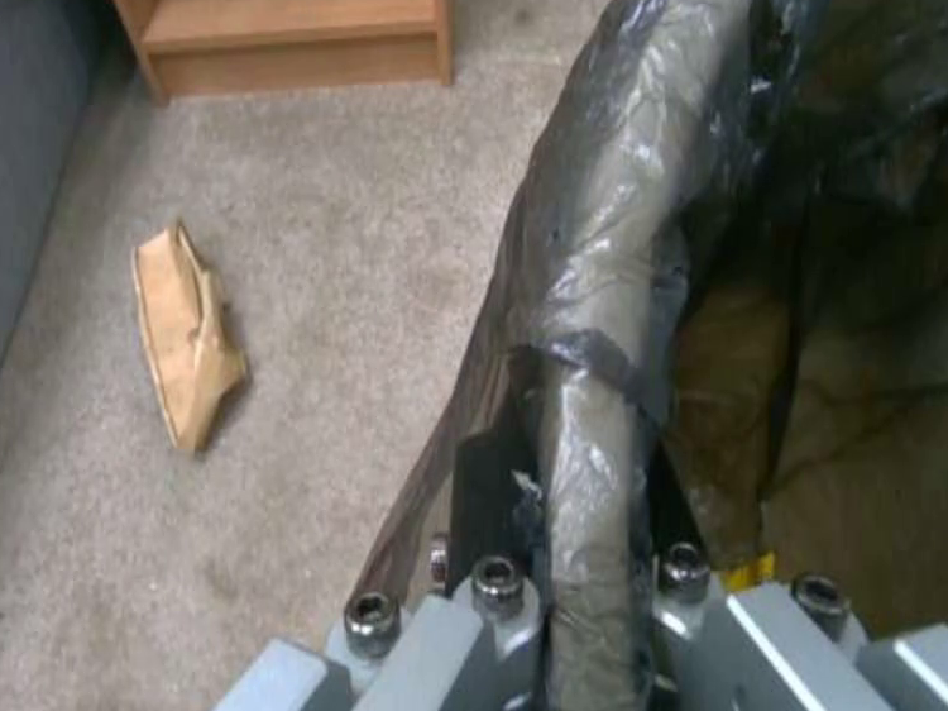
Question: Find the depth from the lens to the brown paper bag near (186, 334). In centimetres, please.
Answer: approximately 59.1 centimetres

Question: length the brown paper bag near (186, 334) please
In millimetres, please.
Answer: approximately 186 millimetres

